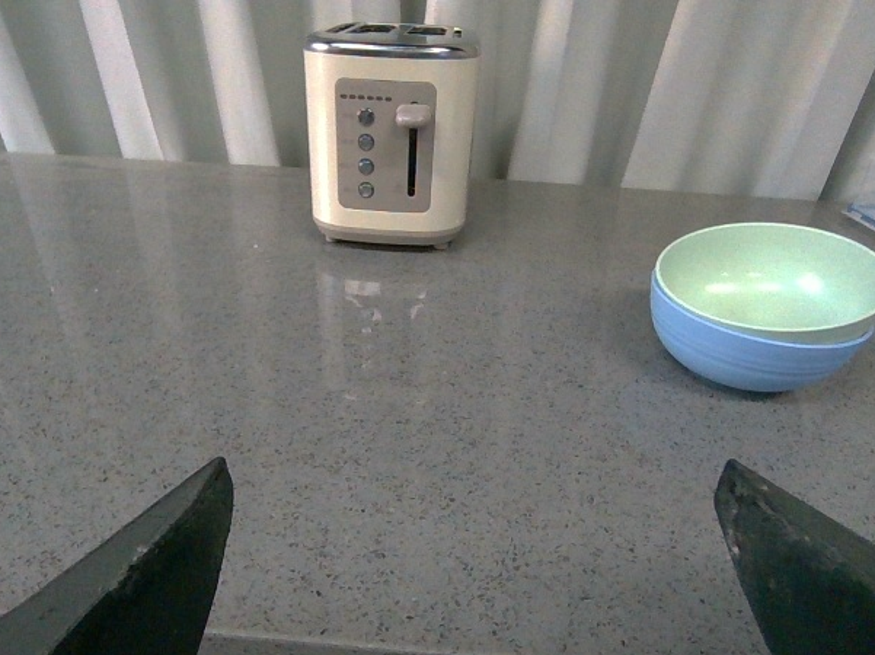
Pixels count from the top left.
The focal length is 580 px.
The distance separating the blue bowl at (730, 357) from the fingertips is 31.7 centimeters.
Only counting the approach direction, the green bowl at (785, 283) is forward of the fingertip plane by 31.8 centimeters.
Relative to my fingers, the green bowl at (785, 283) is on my right.
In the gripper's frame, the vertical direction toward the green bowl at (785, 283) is down.
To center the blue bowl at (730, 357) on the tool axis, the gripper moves 18.7 centimeters to the right and 10.9 centimeters down.
